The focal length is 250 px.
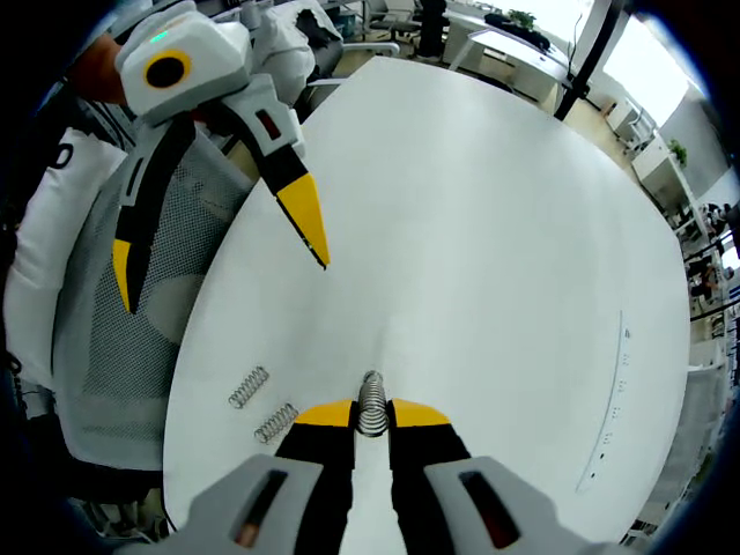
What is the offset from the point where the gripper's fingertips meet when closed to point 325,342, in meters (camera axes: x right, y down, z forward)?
(-0.049, -0.010, 0.092)

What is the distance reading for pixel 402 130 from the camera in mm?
296

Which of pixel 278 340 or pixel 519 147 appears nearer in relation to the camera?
pixel 278 340

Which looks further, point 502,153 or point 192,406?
point 502,153

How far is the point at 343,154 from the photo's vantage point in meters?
0.279

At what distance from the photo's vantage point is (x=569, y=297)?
0.234 metres

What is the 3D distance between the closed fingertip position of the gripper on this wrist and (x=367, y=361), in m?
0.090

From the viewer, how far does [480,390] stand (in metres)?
0.207

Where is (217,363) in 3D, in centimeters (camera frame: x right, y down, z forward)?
(-16.3, 8.0, 20.7)

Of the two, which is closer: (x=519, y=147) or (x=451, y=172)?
(x=451, y=172)

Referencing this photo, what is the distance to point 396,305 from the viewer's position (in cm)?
22.9

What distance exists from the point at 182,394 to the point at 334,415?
0.791 ft

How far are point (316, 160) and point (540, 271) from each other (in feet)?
1.018

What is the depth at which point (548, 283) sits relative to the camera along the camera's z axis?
23.8cm

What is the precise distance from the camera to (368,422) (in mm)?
98

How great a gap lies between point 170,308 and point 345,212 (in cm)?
24.8

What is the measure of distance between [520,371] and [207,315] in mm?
341

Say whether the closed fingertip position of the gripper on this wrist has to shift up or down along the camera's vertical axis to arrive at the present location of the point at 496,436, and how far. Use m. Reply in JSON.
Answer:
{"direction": "down", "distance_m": 0.092}

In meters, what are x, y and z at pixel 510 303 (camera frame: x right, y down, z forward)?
(0.146, 0.018, 0.231)

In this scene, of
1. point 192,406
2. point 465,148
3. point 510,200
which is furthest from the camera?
point 465,148

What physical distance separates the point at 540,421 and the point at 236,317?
351 millimetres

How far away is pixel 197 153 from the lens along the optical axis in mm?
191

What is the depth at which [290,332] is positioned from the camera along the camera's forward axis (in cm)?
21.9

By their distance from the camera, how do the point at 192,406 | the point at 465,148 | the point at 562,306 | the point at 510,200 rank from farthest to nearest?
the point at 465,148, the point at 510,200, the point at 562,306, the point at 192,406

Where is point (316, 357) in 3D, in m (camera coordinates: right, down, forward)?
(-0.053, 0.065, 0.214)

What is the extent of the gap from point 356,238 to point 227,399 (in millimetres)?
217

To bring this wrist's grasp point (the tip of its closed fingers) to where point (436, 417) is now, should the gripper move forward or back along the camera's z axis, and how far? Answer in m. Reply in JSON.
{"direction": "back", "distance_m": 0.042}
